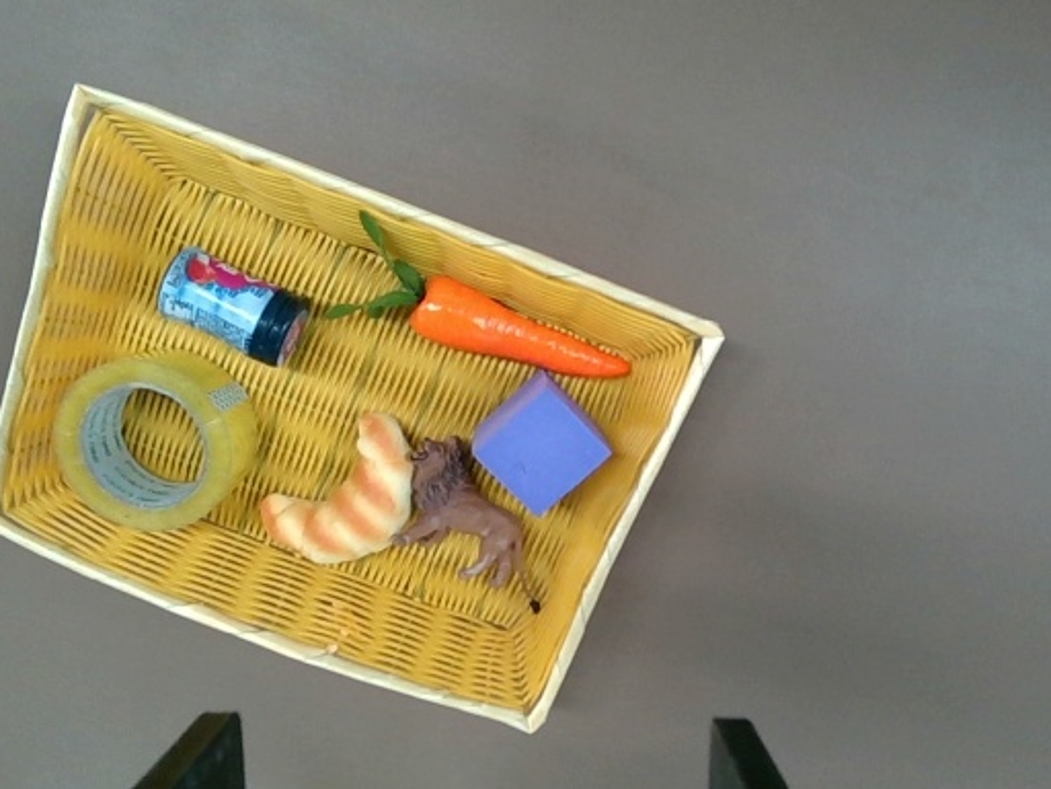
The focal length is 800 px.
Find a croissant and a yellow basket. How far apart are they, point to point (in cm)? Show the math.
Croissant: pixel (364, 510), depth ~ 52.2 cm
Yellow basket: pixel (150, 185), depth ~ 49.5 cm
Difference in the image plane ~ 24.3 cm
Depth difference = 52.2 - 49.5 = 2.7 cm
Total distance = sqrt(difference in the image plane**2 + depth difference**2) = sqrt(24.3**2 + 2.7**2) = 24.4 cm
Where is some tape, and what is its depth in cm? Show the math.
Pixel: (101, 469)
Edges: (86, 503), (220, 370)
Size in the image = sqrt((220 - 86)**2 + (503 - 370)**2) = 189 px
Actual size ~ 12.0 cm
Distance = focal length * actual size / size in the image = 800 * 12.0 / 189 = 50.8 cm
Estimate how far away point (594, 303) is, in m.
0.47
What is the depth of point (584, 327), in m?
0.52
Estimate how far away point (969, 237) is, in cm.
51.8
